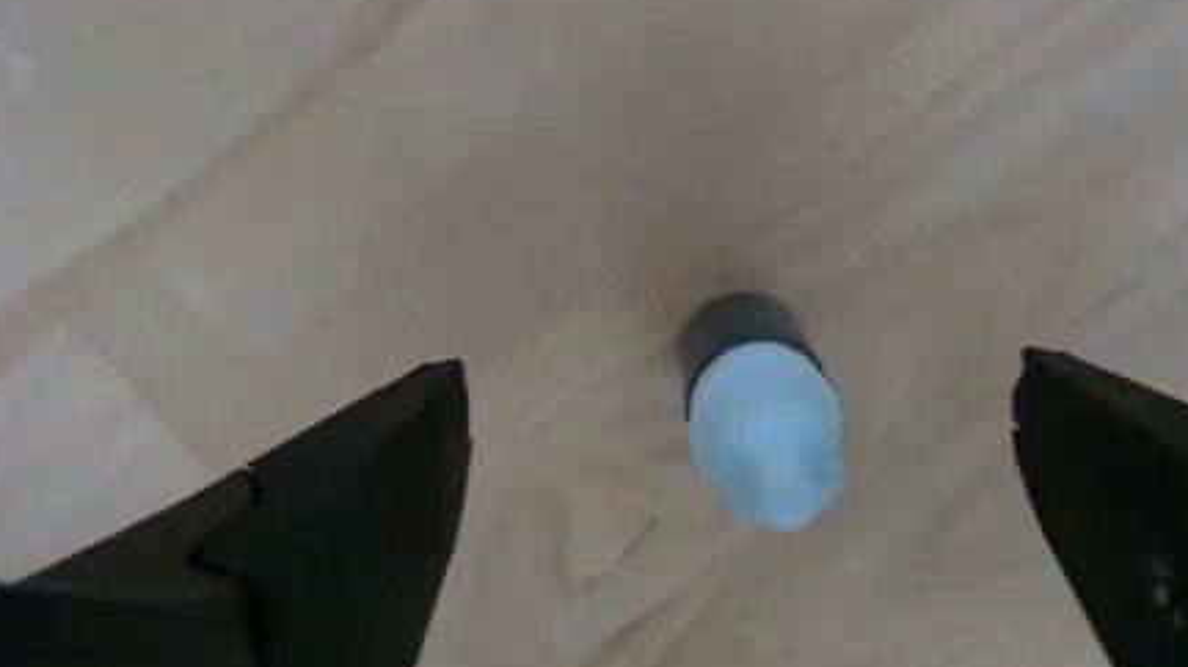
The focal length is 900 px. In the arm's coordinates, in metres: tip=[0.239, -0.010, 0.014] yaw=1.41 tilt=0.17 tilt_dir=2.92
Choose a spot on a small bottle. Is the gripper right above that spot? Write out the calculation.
Small bottle: pixel (764, 406)
Going straight down, the gripper lands at: (734, 375)
Error right in the image ≈ 0.003 m
Error up in the image ≈ -0.002 m
Image right, in the arm's axes = (cos(yaw), sin(yaw)) = (cos(1.41), sin(1.41)) = (0.160, 0.987)
Image up, in the arm's axes = (-sin(yaw), cos(yaw)) = (-0.987, 0.160)
Move = error right * image right + error up * image up = 0.003 * (0.160, 0.987) + (-0.002) * (-0.987, 0.160) = (0.002, 0.003) m
Goal = tip + move = (0.239, -0.010) + (0.002, 0.003) = (0.241, -0.007) m
Length of the move = sqrt(0.002^2 + 0.003^2) = 0.004 m
Lined up (within 0.02 m)? 0.004 < 0.02, so yes
